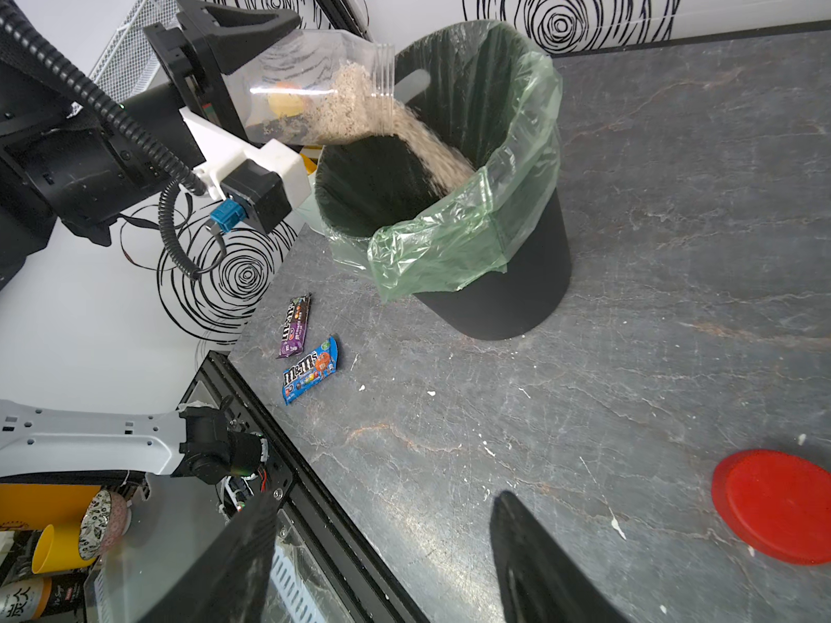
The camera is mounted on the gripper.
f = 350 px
Question: Suppose the red lid gets flicked horizontally so it crosses the whole picture before leaving. Does it go left or right?
Answer: Left.

Question: Suppose the red lid and the jar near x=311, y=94 swapped positions. From the camera's view, which side of the jar would the red lid sit on, right or left?
Answer: Left.

Question: To nudge the jar with the gripper, which way should the gripper head, left or right, from the camera's view?
Answer: Left.

Question: Compared with the jar, does the red lid have more room between it and the photo's bottom edge?
Answer: No.

